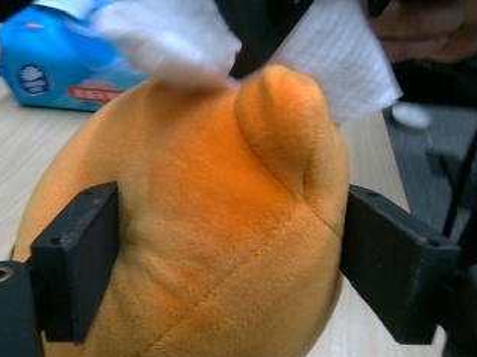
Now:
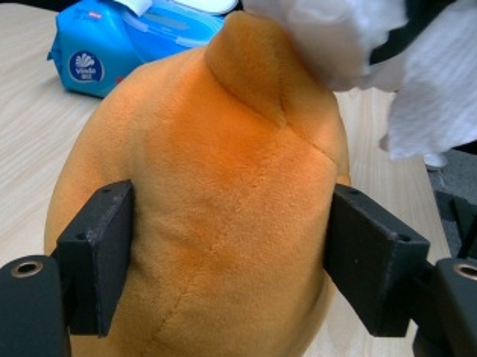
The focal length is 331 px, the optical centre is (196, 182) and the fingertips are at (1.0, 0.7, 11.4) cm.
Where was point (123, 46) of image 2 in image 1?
[68, 54]
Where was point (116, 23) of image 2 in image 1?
[58, 31]
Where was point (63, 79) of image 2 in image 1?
[15, 95]
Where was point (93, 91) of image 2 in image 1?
[46, 103]
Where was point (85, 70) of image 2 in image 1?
[35, 83]
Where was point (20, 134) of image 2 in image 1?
out of view
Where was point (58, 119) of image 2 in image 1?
[14, 135]
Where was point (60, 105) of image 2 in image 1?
[15, 121]
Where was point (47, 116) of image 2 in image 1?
[3, 134]
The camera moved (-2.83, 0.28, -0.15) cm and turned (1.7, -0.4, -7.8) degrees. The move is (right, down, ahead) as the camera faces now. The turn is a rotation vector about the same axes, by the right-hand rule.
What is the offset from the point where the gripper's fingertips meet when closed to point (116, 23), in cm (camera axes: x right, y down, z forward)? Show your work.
Match in image 1: (58, 31)
Lens distortion: small
With the camera's turn undone = (58, 31) rotated by (-1.7, 0.4, 7.8) degrees = (83, 26)
Parallax in x = 83 − 116 = -33 px
Pixels from centre = 83 − 196 = -113 px
Depth = (focal length × move right − pixels from centre × move ahead) / parallax = (331 × (-2.83) − (-113) × (-0.15)) / (-33) = (-936.73 − 16.95) / (-33) = -953.68 / (-33) = 28.9 cm
Right of the camera = (x − centre x) × depth / focal length = (116 − 196) × 28.9 / 331 = -7.0 cm
Down from the camera = (y − centre y) × depth / focal length = (23 − 182) × 28.9 / 331 = -13.9 cm
From the fingertips = (right, down, depth) − fingertips = (-7.0, -13.9, 28.9) − (1.0, 0.7, 11.4) = (-8.0, -14.6, 17.5) cm
Would the fingertips close on that exact spot? no
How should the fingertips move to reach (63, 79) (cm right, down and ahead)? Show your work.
Match in image 1: (15, 95)
Lens distortion: small
With the camera's turn undone = (15, 95) rotated by (-1.7, 0.4, 7.8) degrees = (32, 82)
Parallax in x = 32 − 63 = -31 px
Pixels from centre = 32 − 196 = -164 px
Depth = (focal length × move right − pixels from centre × move ahead) / parallax = (331 × (-2.83) − (-164) × (-0.15)) / (-31) = (-936.73 − 24.6) / (-31) = -961.33 / (-31) = 31.0 cm
Right of the camera = (x − centre x) × depth / focal length = (63 − 196) × 31.0 / 331 = -12.5 cm
Down from the camera = (y − centre y) × depth / focal length = (79 − 182) × 31.0 / 331 = -9.6 cm
From the fingertips = (right, down, depth) − fingertips = (-12.5, -9.6, 31.0) − (1.0, 0.7, 11.4) = (-13.5, -10.3, 19.6) cm
Would the fingertips close on that exact spot? no
